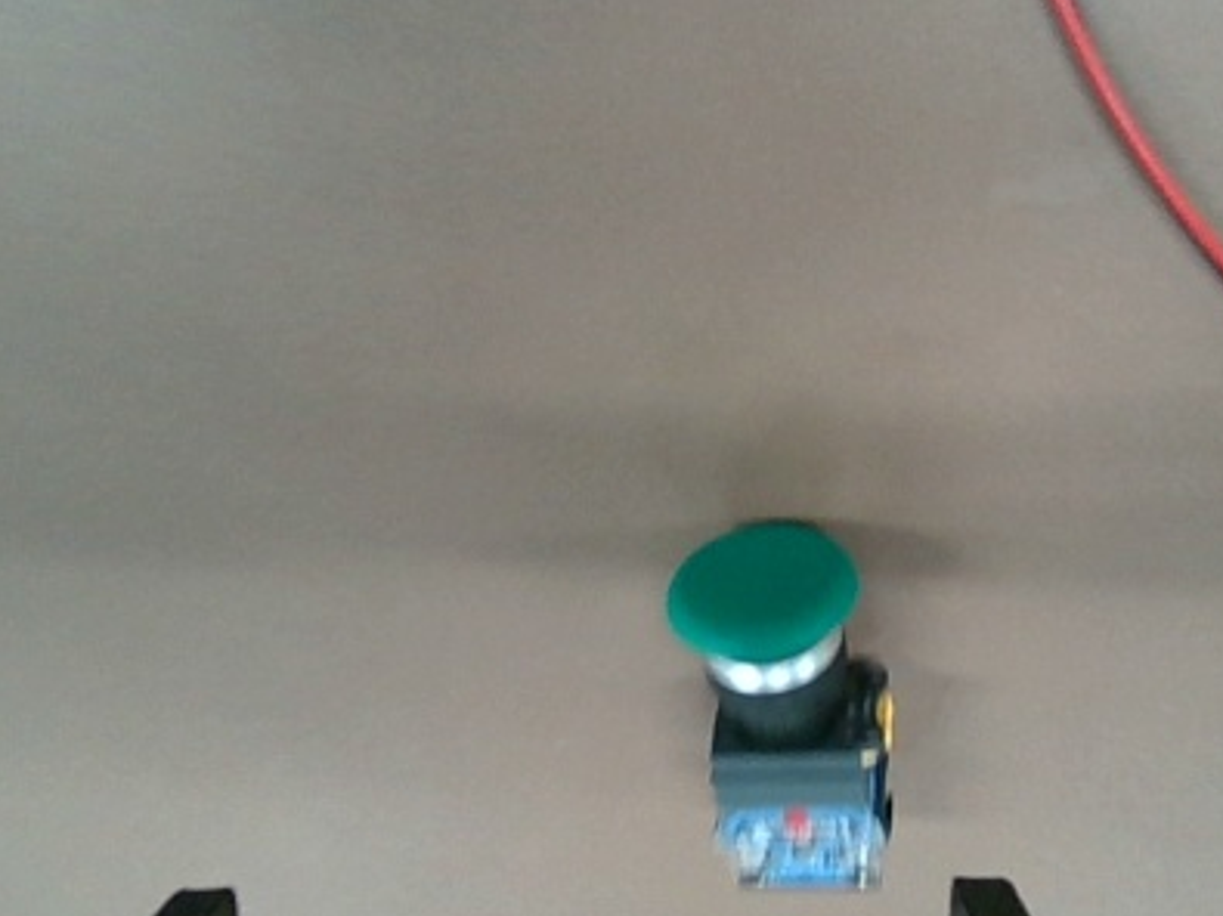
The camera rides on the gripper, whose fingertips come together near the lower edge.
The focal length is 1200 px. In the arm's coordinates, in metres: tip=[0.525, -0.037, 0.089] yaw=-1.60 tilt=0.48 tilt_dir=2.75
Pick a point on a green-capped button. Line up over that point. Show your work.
Green-capped button: at (769, 589)
Spot straight below the gripper: (716, 502)
Gap right in the picture ~ 0.013 m
Gap up in the picture ~ -0.007 m
Picture right, in the arm's axes = (cos(yaw), sin(yaw)) = (cos(-1.60), sin(-1.60)) = (-0.029, -1.000)
Picture up, in the arm's axes = (-sin(yaw), cos(yaw)) = (1.000, -0.029)
Move = gap right * picture right + gap up * picture up = 0.013 * (-0.029, -1.000) + (-0.007) * (1.000, -0.029) = (-0.007, -0.013) m
New position = tip + move = (0.525, -0.037) + (-0.007, -0.013) = (0.518, -0.050) m
Distance to move = sqrt((-0.007)**2 + (-0.013)**2) = 0.015 m
Lined up before moving (within 0.02 m)? 0.015 < 0.02, so yes
